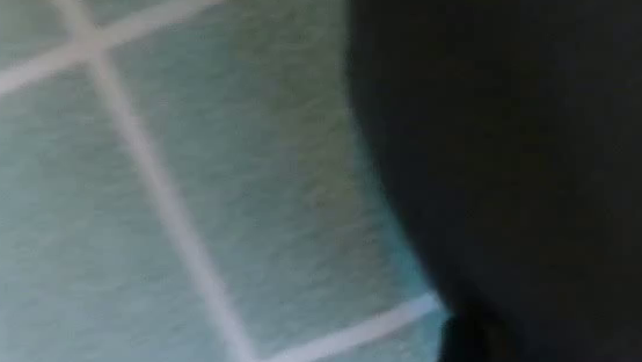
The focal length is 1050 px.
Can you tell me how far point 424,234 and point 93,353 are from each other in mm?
47

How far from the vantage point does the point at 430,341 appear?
0.459 feet

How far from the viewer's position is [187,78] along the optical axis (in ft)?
0.434

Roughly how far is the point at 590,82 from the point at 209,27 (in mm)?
47

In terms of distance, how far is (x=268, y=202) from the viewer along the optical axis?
0.446 ft

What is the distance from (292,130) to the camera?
0.133m

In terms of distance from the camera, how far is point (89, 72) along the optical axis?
0.437 ft

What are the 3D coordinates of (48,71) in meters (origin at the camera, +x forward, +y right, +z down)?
(0.134, -0.034, -0.014)

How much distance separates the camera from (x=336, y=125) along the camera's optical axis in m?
0.133

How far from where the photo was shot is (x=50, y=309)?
14.3cm

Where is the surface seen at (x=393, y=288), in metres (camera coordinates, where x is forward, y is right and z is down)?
(0.138, 0.010, 0.014)

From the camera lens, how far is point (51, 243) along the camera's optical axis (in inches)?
5.51

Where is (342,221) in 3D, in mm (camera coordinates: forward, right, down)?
(136, 3, 5)

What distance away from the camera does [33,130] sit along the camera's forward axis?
136 millimetres
